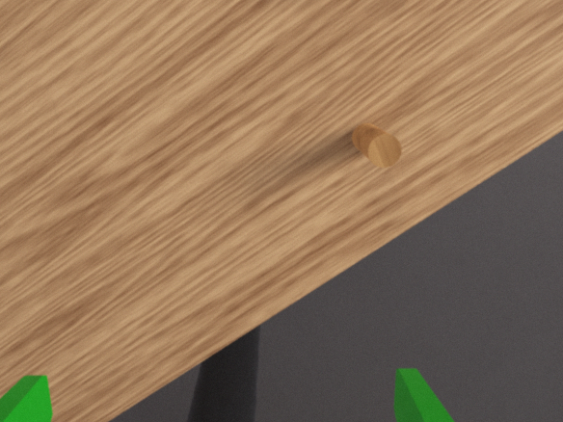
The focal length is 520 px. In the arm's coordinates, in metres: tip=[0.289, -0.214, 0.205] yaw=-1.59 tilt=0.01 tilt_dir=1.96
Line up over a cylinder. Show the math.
Cylinder: at (377, 145)
Going straight down, the gripper lands at: (258, 162)
Gap right in the image ≈ 0.069 m
Gap up in the image ≈ 0.020 m
Image right, in the arm's axes = (cos(yaw), sin(yaw)) = (cos(-1.59), sin(-1.59)) = (-0.019, -1.000)
Image up, in the arm's axes = (-sin(yaw), cos(yaw)) = (1.000, -0.019)
Move = gap right · image right + gap up · image up = 0.069 · (-0.019, -1.000) + 0.020 · (1.000, -0.019) = (0.019, -0.069) m
Target = tip + move = (0.289, -0.214) + (0.019, -0.069) = (0.308, -0.283) m
Distance to move = √(0.019² + (-0.069)²) = 0.072 m
Lined up before moving (within 0.02 m)? 0.072 ≥ 0.02, so no
